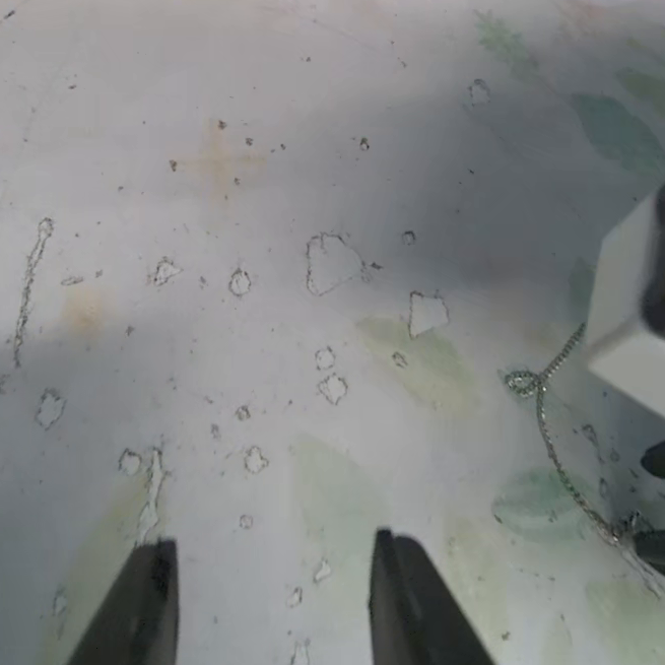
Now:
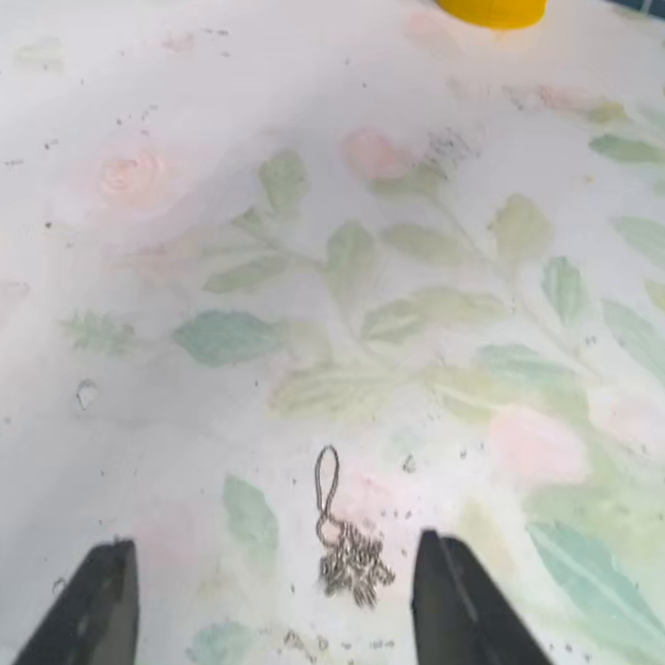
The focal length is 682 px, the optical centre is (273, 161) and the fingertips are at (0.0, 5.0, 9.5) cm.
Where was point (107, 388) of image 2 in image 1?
[498, 100]
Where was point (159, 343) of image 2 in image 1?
[558, 96]
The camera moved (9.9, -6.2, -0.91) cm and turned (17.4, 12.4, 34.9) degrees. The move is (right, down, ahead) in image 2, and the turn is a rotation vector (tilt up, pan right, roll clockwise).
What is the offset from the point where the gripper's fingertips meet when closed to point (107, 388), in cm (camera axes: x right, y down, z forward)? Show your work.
Match in image 1: (498, 100)
Lens distortion: small
Corrected for the turn = (498, 100) rotated by (-17.4, -12.4, -34.9) degrees = (339, 225)
Parallax in x = 339 - 107 = 232 px
Pixels from centre = 339 - 273 = 66 px
Depth = (focal length · move right - pixels from centre · move ahead) / parallax = (682 · 9.9 - 66 · (-0.91)) / 232 = (6751.8 - (-60.06)) / 232 = 6811.86 / 232 = 29.4 cm
Right of the camera ≈ -7.1 cm
Down from the camera ≈ 9.1 cm
Offset = (right, down, depth) - fingertips = (-7.1, 9.1, 29.4) - (0.0, 5.0, 9.5) = (-7.1, 4.1, 19.9) cm
Between the fingers? no
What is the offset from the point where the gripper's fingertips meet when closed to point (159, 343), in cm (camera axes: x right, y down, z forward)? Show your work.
Match in image 1: (558, 96)
Lens distortion: small
Corrected for the turn = (558, 96) rotated by (-17.4, -12.4, -34.9) degrees = (380, 191)
Parallax in x = 380 - 159 = 221 px
Pixels from centre = 380 - 273 = 107 px
Depth = (focal length · move right - pixels from centre · move ahead) / parallax = (682 · 9.9 - 107 · (-0.91)) / 221 = (6751.8 - (-97.37)) / 221 = 6849.17 / 221 = 31.0 cm
Right of the camera ≈ -5.1 cm
Down from the camera ≈ 7.7 cm
Offset = (right, down, depth) - fingertips = (-5.1, 7.7, 31.0) - (0.0, 5.0, 9.5) = (-5.1, 2.7, 21.5) cm
Between the fingers? no
